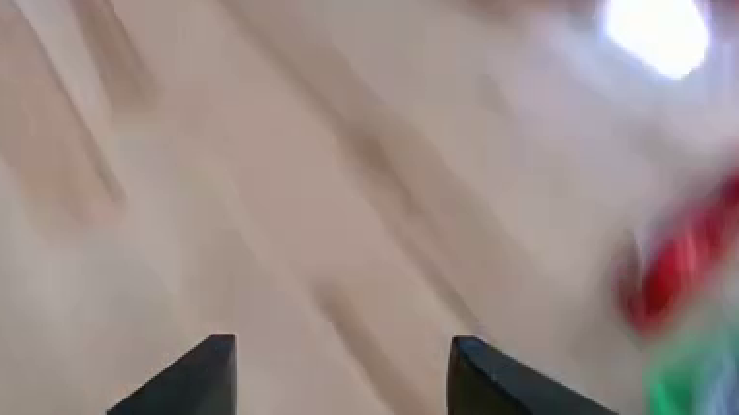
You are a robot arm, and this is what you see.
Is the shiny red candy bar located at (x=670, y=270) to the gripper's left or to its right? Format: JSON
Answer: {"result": "right"}
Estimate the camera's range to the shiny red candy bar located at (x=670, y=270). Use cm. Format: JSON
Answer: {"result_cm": 22.5}
